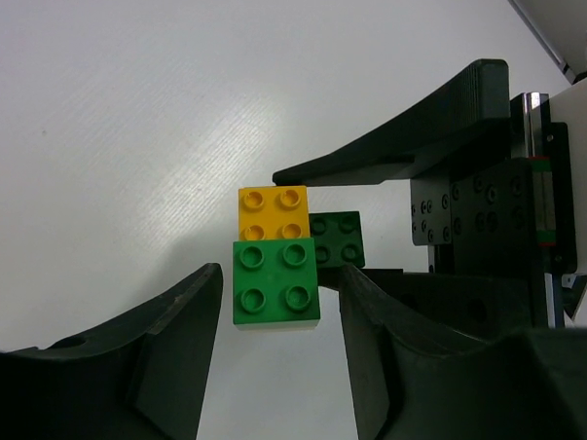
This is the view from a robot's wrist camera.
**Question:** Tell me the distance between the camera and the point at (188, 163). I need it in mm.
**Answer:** 355mm

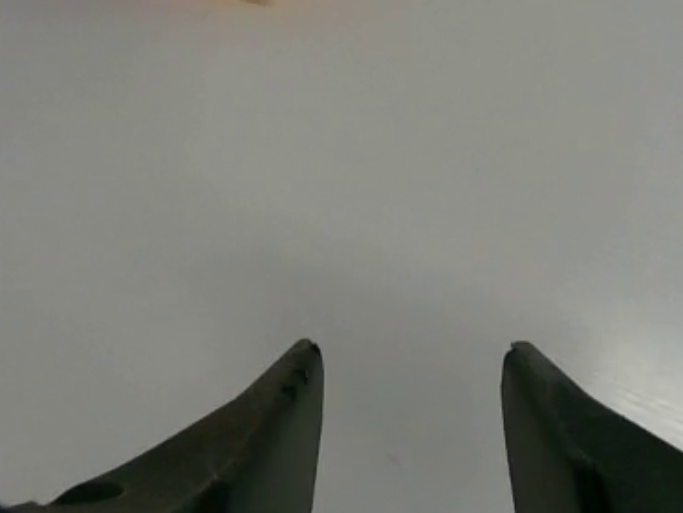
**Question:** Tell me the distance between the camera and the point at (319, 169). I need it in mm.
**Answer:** 454mm

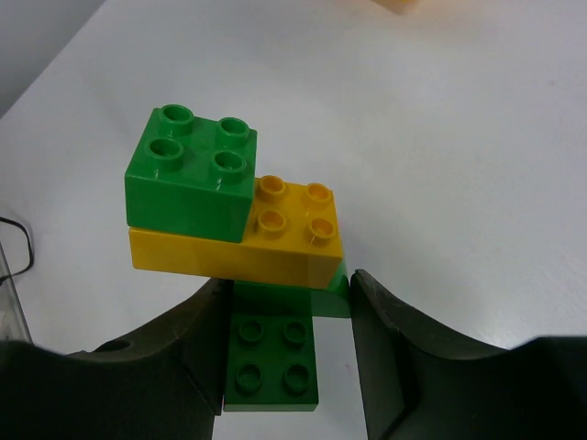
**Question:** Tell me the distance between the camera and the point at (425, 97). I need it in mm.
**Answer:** 291mm

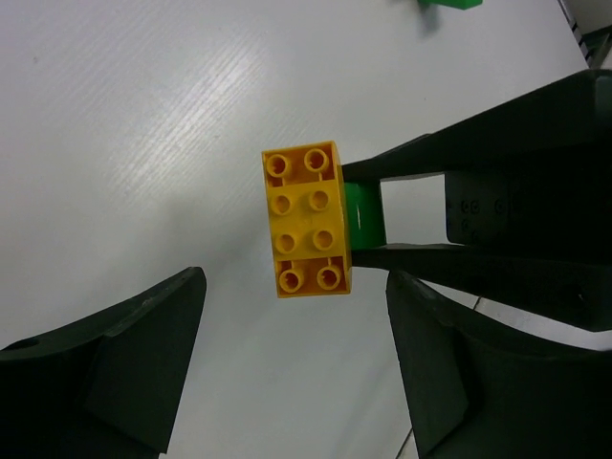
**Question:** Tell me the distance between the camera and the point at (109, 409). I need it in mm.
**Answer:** 81mm

